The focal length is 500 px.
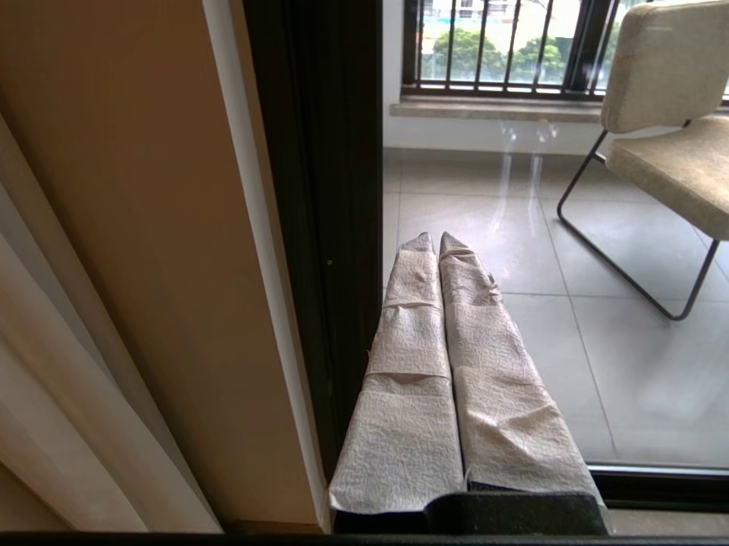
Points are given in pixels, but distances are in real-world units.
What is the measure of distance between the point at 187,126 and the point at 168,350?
0.317 m

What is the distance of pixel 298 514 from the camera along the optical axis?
3.285ft

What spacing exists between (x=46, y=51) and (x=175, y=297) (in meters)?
0.266

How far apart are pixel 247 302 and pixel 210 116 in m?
0.220

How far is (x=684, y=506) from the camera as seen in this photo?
1111 millimetres

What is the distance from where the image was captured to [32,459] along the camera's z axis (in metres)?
0.532

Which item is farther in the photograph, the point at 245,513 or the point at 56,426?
the point at 245,513

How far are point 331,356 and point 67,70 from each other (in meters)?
0.564

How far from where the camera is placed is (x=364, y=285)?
773mm

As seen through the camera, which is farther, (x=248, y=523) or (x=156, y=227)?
(x=248, y=523)

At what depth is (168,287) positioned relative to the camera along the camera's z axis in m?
0.566

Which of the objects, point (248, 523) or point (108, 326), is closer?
point (108, 326)

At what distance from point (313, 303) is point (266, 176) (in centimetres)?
21.0

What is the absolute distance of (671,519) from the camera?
1.085 m

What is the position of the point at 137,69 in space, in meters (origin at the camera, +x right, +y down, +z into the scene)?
(-0.178, -0.161, 0.408)

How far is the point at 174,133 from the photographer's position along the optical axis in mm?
443

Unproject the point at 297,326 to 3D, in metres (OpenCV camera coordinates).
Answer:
(-0.096, 0.081, 0.731)

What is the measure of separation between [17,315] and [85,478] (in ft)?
0.770

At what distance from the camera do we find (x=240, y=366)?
65.4cm

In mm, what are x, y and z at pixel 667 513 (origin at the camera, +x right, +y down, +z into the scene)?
(701, 558, 1094)

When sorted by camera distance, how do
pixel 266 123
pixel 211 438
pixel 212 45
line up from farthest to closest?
pixel 211 438 → pixel 266 123 → pixel 212 45

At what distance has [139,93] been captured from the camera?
420mm

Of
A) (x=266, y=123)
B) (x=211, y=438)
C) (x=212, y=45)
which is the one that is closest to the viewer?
(x=212, y=45)
